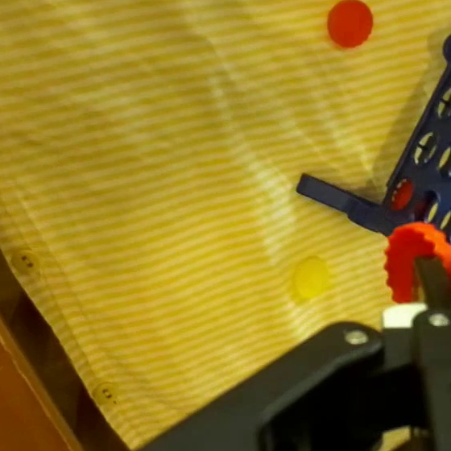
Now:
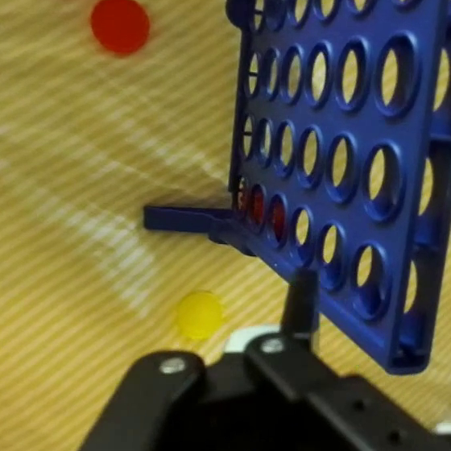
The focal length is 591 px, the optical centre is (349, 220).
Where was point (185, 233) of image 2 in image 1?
[325, 206]
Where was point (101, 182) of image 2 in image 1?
[283, 143]
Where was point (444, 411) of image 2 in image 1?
out of view
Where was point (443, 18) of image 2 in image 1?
out of view
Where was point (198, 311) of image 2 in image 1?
[312, 274]
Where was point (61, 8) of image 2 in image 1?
out of view
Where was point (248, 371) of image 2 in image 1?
on the gripper
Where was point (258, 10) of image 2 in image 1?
out of view
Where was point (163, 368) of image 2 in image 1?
on the gripper
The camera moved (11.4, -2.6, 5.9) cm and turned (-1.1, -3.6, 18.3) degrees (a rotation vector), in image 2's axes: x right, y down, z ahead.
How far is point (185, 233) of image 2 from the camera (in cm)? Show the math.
Match in image 1: (325, 206)
Lens distortion: small
Without the rotation = (325, 206) rotated by (1.1, 3.6, -18.3) degrees = (357, 197)
Disparity in x = 357 - 185 = 172 px
Pixels from centre = 357 - 349 = 8 px
Depth = (focal length * move right - pixels from centre * move ahead) / disparity = (591 * 11.4 - 8 * 5.9) / 172 = (6737.4 - 47.2) / 172 = 6690.2 / 172 = 38.9 cm
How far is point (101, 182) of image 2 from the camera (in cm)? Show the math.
Match in image 1: (283, 143)
Lens distortion: small
Without the rotation = (283, 143) rotated by (1.1, 3.6, -18.3) degrees = (297, 151)
Disparity in x = 297 - 101 = 196 px
Pixels from centre = 297 - 349 = -52 px
Depth = (focal length * move right - pixels from centre * move ahead) / disparity = (591 * 11.4 - (-52) * 5.9) / 196 = (6737.4 - (-306.8)) / 196 = 7044.2 / 196 = 35.9 cm
